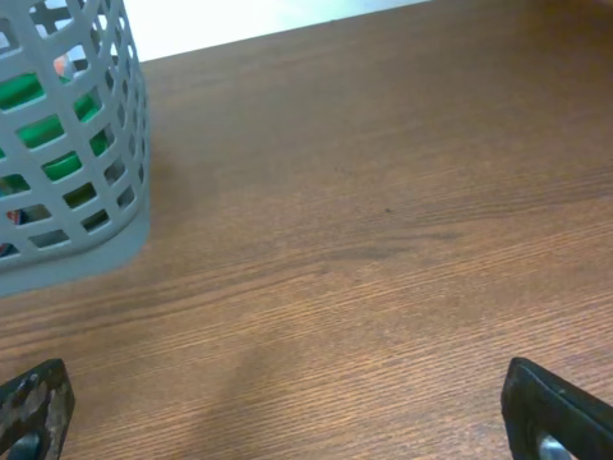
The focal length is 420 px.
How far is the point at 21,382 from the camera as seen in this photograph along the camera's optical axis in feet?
0.244

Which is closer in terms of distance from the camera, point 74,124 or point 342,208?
point 74,124

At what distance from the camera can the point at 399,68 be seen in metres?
0.470

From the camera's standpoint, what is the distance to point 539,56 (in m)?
0.461

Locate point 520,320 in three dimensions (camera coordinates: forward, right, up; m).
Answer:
(0.247, 0.125, -0.053)

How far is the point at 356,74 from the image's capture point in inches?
18.36

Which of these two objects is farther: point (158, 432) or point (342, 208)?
point (342, 208)

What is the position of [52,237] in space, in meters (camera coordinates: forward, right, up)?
(0.275, -0.173, -0.005)

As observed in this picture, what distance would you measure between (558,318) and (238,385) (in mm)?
189

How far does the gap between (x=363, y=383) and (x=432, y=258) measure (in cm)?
10.0

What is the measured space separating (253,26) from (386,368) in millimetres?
496

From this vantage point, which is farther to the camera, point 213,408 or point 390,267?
point 390,267

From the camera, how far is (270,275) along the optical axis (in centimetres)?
28.3

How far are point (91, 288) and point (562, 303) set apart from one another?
30.8 cm

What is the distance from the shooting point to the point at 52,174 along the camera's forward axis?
0.242 m

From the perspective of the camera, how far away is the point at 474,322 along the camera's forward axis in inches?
9.78

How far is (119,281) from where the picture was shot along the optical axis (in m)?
0.288
